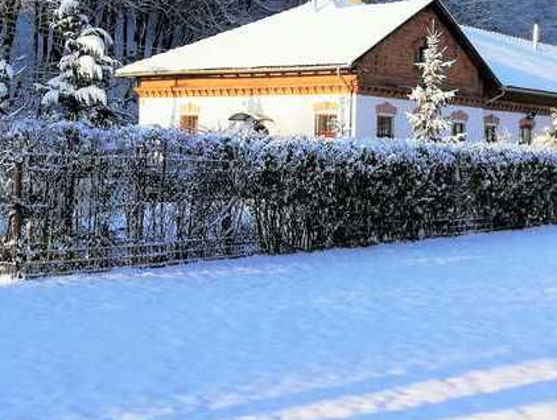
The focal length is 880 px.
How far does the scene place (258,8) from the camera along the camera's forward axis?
48548mm

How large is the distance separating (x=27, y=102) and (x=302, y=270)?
23.3 metres

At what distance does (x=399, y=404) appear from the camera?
590 cm

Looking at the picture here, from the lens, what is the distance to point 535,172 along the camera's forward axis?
2055 cm

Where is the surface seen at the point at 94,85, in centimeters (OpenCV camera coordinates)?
(-355, -245, 1771)

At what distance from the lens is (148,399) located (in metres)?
6.06

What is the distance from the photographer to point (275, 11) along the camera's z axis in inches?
1972

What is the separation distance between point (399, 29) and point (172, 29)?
21.7 meters

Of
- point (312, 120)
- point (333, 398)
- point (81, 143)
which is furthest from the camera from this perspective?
point (312, 120)

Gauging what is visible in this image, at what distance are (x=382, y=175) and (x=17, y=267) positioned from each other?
265 inches

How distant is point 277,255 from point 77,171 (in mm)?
3689

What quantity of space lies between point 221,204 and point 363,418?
7965 mm

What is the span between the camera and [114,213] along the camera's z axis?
12.1m

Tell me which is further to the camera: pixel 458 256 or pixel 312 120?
pixel 312 120

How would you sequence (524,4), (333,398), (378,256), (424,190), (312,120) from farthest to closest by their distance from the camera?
(524,4) > (312,120) > (424,190) > (378,256) > (333,398)

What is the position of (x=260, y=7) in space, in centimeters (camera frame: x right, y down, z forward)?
(-92, -1110, 4840)

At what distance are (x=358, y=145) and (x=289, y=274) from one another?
375 cm

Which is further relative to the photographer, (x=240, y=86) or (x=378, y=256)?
(x=240, y=86)

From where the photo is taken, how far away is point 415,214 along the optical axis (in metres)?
16.7

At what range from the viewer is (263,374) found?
21.9 ft

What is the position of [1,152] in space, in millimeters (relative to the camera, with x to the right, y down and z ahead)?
(-3339, -712, 11260)

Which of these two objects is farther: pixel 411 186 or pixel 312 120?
pixel 312 120

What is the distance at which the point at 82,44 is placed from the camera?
56.9 feet
